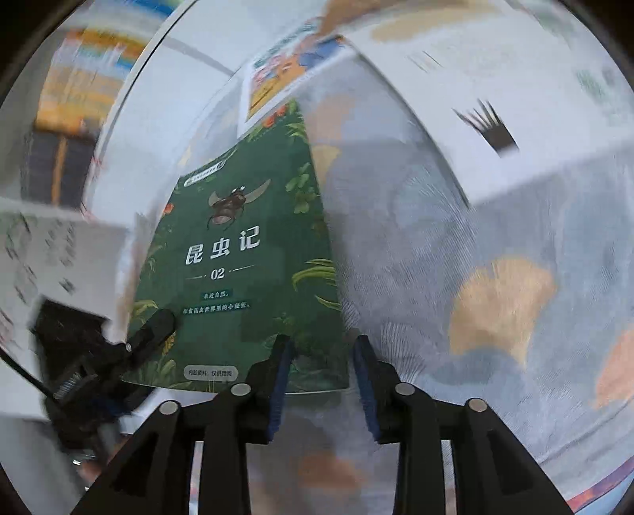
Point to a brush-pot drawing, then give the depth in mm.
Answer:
(495, 131), 83 mm

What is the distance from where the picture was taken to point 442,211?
0.344 feet

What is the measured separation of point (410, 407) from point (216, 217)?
0.610ft

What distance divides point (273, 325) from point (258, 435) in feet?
0.246

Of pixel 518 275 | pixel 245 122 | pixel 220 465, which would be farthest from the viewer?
pixel 245 122

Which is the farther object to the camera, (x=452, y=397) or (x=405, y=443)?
(x=452, y=397)

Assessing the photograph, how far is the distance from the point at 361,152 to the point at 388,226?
0.174 ft

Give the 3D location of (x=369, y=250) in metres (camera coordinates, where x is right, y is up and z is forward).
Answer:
(0.027, 0.015, 0.127)

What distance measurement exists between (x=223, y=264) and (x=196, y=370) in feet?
0.252

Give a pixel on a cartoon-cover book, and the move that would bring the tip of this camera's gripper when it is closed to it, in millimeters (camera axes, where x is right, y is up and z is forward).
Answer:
(277,75), offset (-47, 261, 67)

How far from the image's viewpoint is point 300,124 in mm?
167

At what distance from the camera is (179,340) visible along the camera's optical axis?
0.148 m

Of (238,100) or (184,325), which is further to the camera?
(238,100)

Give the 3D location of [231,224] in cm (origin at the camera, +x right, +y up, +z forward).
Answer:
(-6.7, 4.2, 17.4)

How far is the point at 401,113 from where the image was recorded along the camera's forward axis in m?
0.118

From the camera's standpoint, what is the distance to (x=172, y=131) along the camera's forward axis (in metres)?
0.370

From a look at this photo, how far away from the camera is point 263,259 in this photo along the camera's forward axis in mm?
153

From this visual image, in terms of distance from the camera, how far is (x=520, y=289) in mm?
81

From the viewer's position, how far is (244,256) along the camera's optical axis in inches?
6.31
